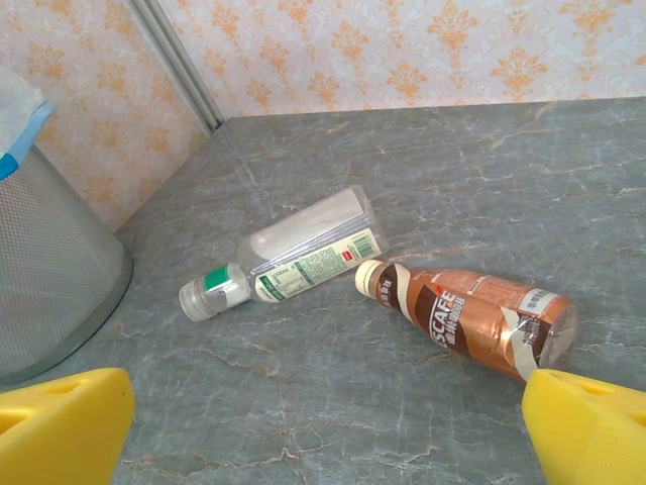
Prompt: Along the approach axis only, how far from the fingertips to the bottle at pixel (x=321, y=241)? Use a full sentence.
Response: Along the tool axis, the bottle at pixel (x=321, y=241) sits beyond the tool tip by 241 mm.

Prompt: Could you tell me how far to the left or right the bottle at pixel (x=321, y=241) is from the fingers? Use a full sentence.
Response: The side offset from the fingertips to the bottle at pixel (x=321, y=241) works out to 5 mm to the left.

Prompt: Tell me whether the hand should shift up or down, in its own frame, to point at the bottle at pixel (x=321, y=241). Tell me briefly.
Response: The gripper should go down.

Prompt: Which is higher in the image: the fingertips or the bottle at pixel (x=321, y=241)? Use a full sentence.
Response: In the image, the bottle at pixel (x=321, y=241) appears higher than the fingertips.

